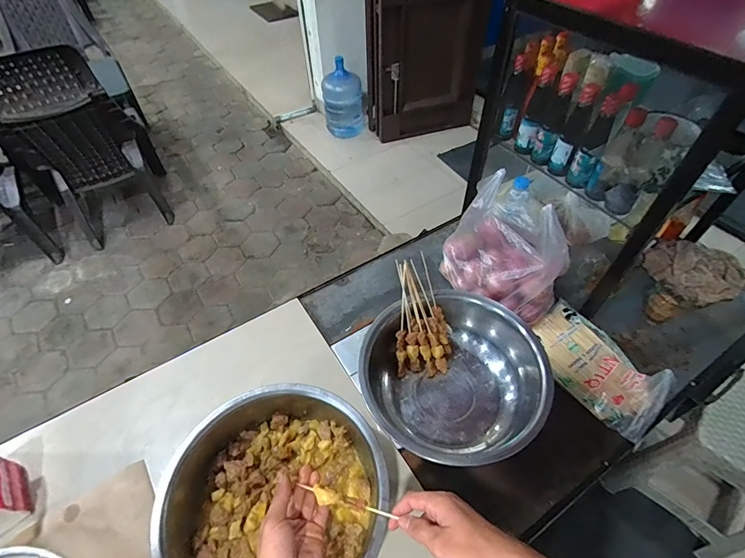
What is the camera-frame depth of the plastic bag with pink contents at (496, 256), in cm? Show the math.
Edges: (526, 176), (470, 292)
Actual span across the view ~ 25.1 cm
Span in pixels = sqrt((526 - 470)**2 + (292 - 176)**2) = 129 px
Focal length ~ 390 px
Distance from the camera = focal length * actual span / span in pixels = 390 * 25.1 / 129 = 75.9 cm
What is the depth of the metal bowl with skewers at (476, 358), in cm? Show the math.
Edges: (375, 317), (535, 438)
Actual span across the view ~ 33.4 cm
Span in pixels = sqrt((535 - 375)**2 + (438 - 317)**2) = 201 px
Distance from the camera = focal length * actual span / span in pixels = 390 * 33.4 / 201 = 64.8 cm
